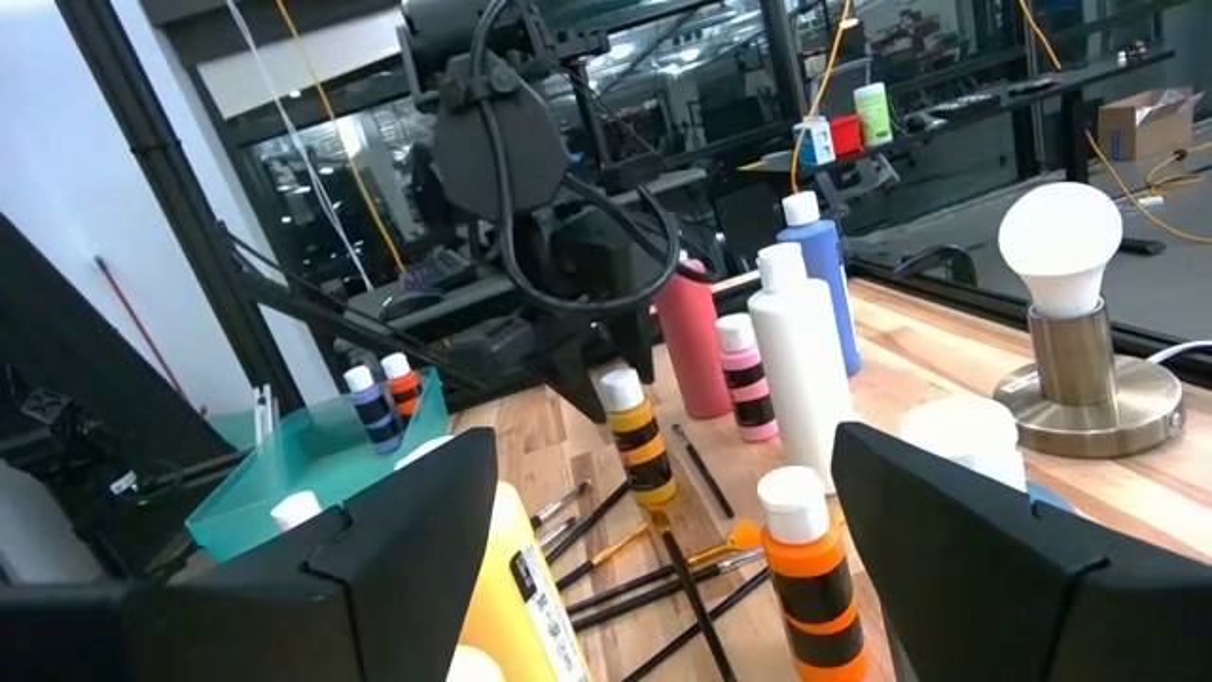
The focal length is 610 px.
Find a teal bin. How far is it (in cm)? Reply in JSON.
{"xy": [317, 455], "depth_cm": 74.0}
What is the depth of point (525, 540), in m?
0.237
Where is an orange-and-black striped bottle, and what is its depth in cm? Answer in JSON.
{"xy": [802, 533], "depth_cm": 24.8}
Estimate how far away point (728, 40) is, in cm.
324.5
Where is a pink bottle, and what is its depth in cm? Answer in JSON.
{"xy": [739, 362], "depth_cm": 46.9}
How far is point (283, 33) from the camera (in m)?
3.171
